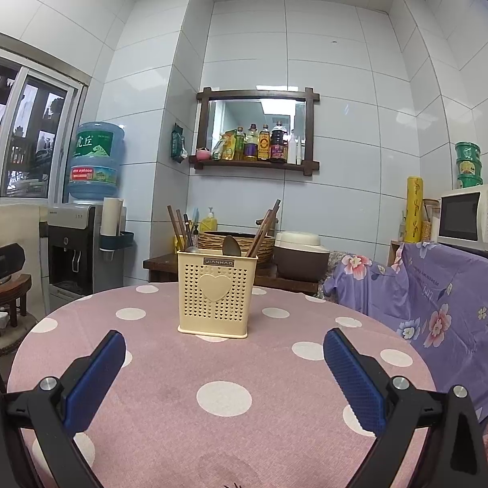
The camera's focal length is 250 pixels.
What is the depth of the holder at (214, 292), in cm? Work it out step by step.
Actual size ≈ 12.8 cm
Edge pixels: (179, 289), (250, 296)
Apparent size = √((250 − 179)² + (296 − 289)²) = 71 px
Depth = focal length × actual size / apparent size = 250 × 12.8 / 71 = 45.1 cm
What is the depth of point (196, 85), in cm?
132.9
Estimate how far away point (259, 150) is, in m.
1.284
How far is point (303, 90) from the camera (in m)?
1.218
